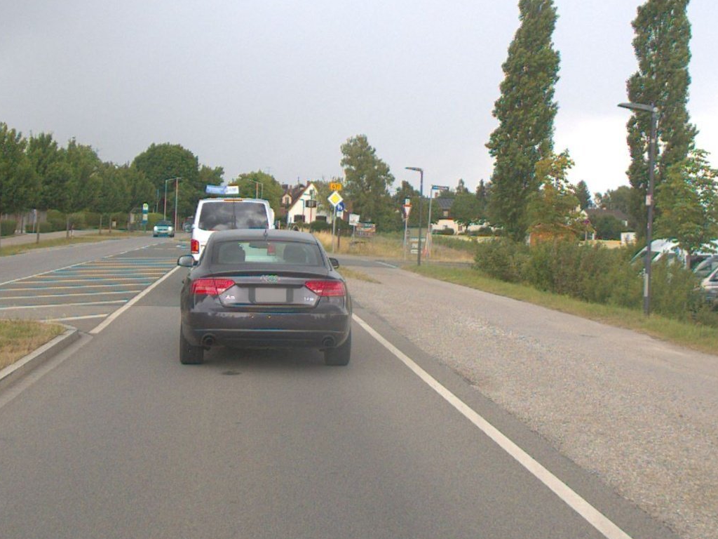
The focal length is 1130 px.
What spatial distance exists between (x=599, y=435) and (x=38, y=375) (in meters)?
5.34

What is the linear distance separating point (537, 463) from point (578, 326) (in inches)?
532

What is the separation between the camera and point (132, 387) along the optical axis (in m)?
10.2

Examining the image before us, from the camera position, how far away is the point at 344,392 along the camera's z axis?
400 inches

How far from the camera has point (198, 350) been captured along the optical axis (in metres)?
11.6

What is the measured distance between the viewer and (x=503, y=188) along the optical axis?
2399 inches

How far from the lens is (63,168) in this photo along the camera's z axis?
2913 inches

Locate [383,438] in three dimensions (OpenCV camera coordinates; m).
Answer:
(0.17, 1.13, 8.04)

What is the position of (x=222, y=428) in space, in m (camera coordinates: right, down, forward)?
(-1.01, 1.12, 8.39)

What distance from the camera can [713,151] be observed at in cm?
3223

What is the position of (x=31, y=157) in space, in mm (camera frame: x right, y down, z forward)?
(-21669, -7017, 73271)

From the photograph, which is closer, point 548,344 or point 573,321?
point 548,344

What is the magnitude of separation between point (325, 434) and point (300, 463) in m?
0.96

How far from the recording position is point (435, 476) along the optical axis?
6931mm

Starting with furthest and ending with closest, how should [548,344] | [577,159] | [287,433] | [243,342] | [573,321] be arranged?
[577,159], [573,321], [548,344], [243,342], [287,433]

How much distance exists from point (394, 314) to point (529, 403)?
10.0 m

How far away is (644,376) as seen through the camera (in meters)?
13.4

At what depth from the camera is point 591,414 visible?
9913 mm

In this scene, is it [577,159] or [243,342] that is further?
[577,159]

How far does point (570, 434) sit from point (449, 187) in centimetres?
4117

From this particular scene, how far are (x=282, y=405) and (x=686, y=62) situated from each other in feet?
183

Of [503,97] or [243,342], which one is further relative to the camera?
[503,97]

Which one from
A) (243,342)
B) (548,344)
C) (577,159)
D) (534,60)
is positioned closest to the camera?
(243,342)
